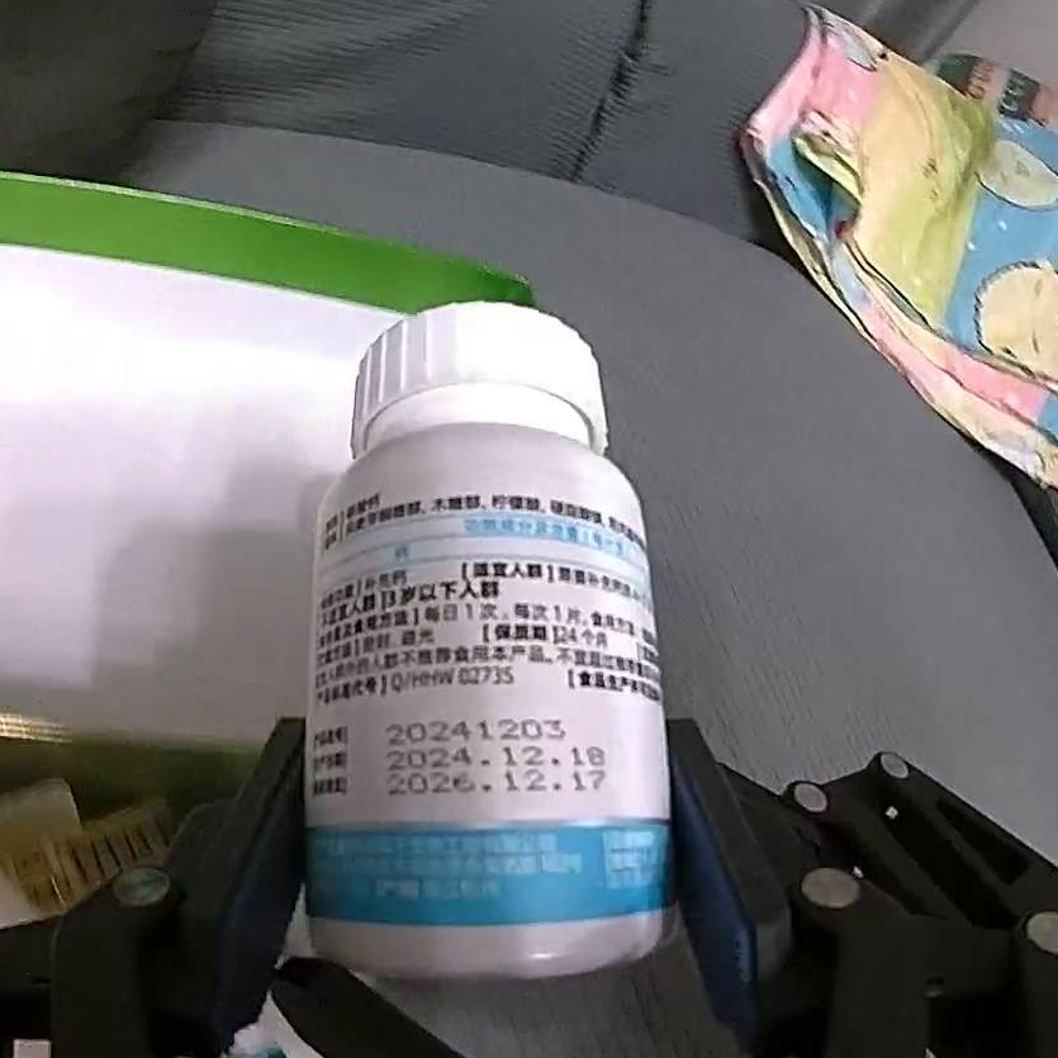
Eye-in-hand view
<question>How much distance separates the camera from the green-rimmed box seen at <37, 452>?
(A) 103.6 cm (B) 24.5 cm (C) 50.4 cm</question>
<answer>B</answer>
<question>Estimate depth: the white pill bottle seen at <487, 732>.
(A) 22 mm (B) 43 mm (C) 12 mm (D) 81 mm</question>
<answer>D</answer>
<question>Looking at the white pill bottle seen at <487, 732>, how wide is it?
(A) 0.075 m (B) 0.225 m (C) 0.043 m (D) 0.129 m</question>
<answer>C</answer>
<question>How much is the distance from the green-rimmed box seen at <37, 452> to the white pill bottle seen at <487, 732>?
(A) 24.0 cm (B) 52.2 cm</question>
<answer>A</answer>
